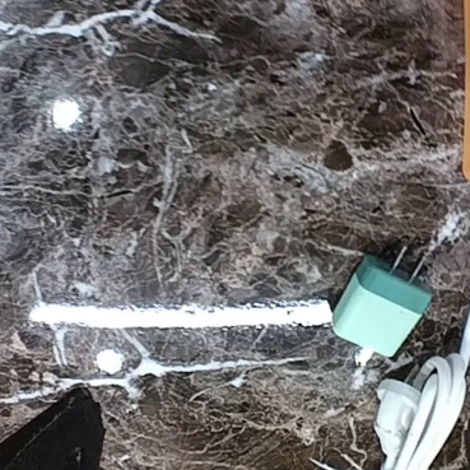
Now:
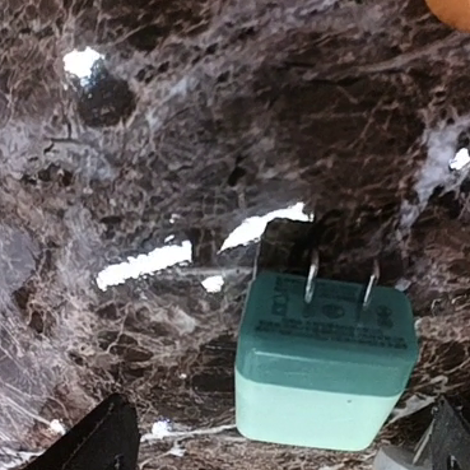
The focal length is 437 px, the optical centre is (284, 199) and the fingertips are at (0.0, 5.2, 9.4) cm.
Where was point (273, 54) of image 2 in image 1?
[409, 169]
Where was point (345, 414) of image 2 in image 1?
[396, 321]
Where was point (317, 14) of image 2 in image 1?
[428, 161]
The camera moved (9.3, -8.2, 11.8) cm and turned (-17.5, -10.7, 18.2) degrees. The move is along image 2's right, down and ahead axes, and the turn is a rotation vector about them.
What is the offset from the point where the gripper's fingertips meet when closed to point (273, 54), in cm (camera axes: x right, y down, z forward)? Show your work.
Match in image 1: (409, 169)
Lens distortion: small
Without the rotation = (409, 169) rotated by (17.5, 10.7, -18.2) degrees = (477, -39)
Disparity in x = 477 − 273 = 204 px
Pixels from centre = 477 − 284 = 193 px
Depth = (focal length × move right − pixels from centre × move ahead) ÷ disparity = (437 × 9.3 − 193 × 11.8) ÷ 204 = (4064.1 − 2277.4) ÷ 204 = 1786.7 ÷ 204 = 8.8 cm
Right of the camera = (x − centre x) × depth ÷ focal length = (273 − 284) × 8.8 ÷ 437 = -0.2 cm
Down from the camera = (y − centre y) × depth ÷ focal length = (54 − 199) × 8.8 ÷ 437 = -2.9 cm
From the fingertips = (right, down, depth) − fingertips = (-0.2, -2.9, 8.8) − (0.0, 5.2, 9.4) = (-0.2, -8.1, -0.6) cm
Between the fingers? no
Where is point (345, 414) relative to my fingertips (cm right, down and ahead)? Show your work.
Match in image 1: (396, 321)
Lens distortion: significant, but it mostly cancels in the depth
Without the rotation = (396, 321) rotated by (17.5, 10.7, -18.2) degrees = (497, 134)
Disparity in y = 134 − 414 = -280 px
Pixels from centre = 134 − 199 = -65 px
Depth = (focal length × move down − pixels from centre × move ahead) ÷ disparity = (437 × (-8.2) − (-65) × 11.8) ÷ (-280) = (-3583.4 − (-767)) ÷ (-280) = -2816.4 ÷ (-280) = 10.1 cm
Right of the camera ≈ 1.5 cm
Down from the camera ≈ 5.5 cm
From the fingertips = (right, down, depth) − fingertips = (1.5, 5.5, 10.1) − (0.0, 5.2, 9.4) = (1.5, 0.3, 0.7) cm
Between the fingers? maybe
